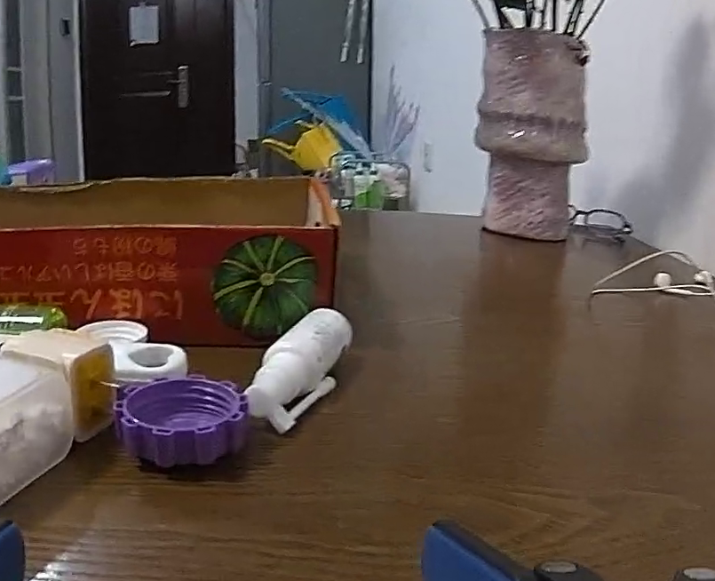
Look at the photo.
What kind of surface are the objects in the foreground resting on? A brown wooden tabletop
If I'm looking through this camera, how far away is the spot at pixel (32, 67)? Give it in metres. 3.76
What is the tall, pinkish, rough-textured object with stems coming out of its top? It is a vase holding plant stems.
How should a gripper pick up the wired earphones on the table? Grasp them gently and avoid pulling or snagging the thin cord.
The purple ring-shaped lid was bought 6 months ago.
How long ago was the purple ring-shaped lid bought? 6 months ago
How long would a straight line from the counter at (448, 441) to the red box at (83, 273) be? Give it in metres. 0.22
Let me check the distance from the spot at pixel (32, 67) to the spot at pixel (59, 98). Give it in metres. 0.48
